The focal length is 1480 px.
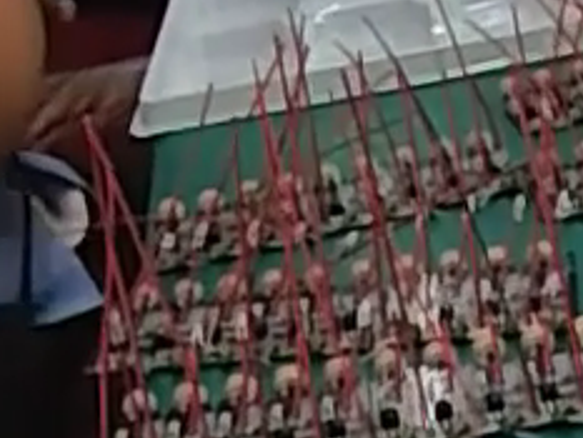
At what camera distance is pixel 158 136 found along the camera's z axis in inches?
27.85

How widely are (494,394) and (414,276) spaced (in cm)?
7.7

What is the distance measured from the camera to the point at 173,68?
738 millimetres

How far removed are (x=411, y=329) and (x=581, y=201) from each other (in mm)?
101

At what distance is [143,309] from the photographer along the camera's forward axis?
0.54 meters

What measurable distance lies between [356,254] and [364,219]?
0.03 m

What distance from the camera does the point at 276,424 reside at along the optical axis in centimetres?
45.6

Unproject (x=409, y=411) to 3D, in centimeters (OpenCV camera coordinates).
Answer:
(3.5, 5.8, 44.6)

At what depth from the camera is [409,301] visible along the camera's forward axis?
0.50 m

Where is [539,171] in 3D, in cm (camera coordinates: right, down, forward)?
(9.5, -1.8, 56.4)

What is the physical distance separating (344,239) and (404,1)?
0.918 ft

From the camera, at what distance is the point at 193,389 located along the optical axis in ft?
1.57

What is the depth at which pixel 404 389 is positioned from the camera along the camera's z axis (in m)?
0.46

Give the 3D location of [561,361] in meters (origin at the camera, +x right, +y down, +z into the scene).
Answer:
(0.083, 0.044, 0.453)

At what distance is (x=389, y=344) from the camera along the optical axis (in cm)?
48.3

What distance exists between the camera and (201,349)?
1.655ft
